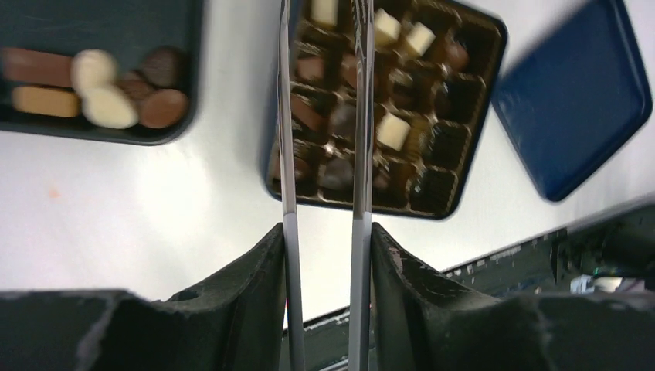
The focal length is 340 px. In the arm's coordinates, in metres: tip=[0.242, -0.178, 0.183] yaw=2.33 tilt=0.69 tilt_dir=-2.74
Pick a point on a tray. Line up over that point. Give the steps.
Tray: at (116, 24)
Going straight down, the gripper lands at: (278, 164)
Gap right in the picture ≈ -0.118 m
Gap up in the picture ≈ 0.114 m
Picture right, in the arm's axes = (cos(yaw), sin(yaw)) = (cos(2.33), sin(2.33)) = (-0.688, 0.725)
Picture up, in the arm's axes = (-sin(yaw), cos(yaw)) = (-0.725, -0.688)
Move = gap right × picture right + gap up × picture up = -0.118 × (-0.688, 0.725) + 0.114 × (-0.725, -0.688) = (-0.001, -0.164) m
Target = tip + move = (0.242, -0.178) + (-0.001, -0.164) = (0.241, -0.342) m
Distance to move = √((-0.001)² + (-0.164)²) = 0.164 m
Lined up already (within 0.02 m)? 0.164 ≥ 0.02, so no
